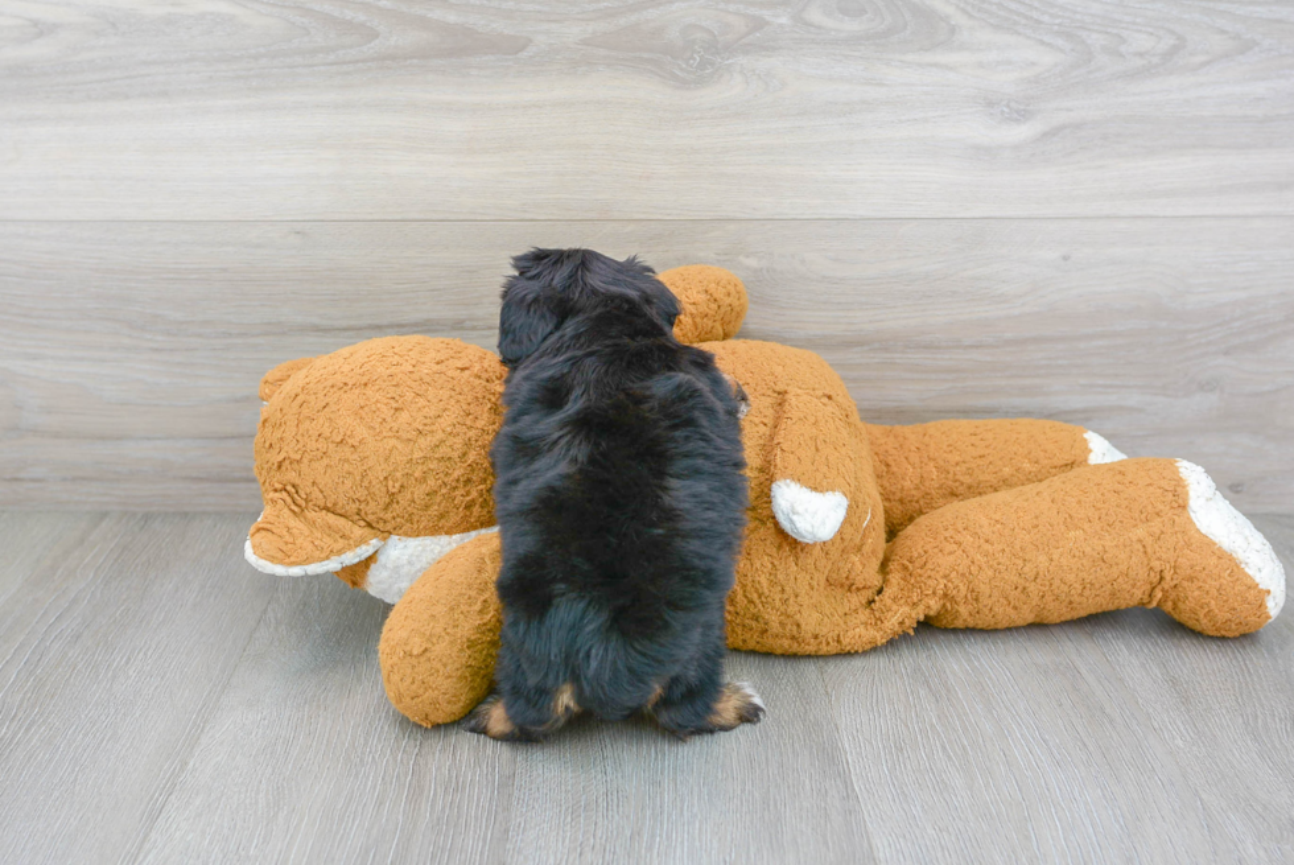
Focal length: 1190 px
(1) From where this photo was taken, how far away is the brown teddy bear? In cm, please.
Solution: 71
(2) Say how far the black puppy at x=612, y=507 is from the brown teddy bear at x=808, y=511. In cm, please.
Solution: 14
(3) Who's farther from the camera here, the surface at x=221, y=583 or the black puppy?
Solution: surface at x=221, y=583
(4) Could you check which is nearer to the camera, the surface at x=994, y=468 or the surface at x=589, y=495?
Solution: surface at x=589, y=495
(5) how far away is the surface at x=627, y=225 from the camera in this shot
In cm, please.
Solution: 89
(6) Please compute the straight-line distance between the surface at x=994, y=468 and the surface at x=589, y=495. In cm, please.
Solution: 35
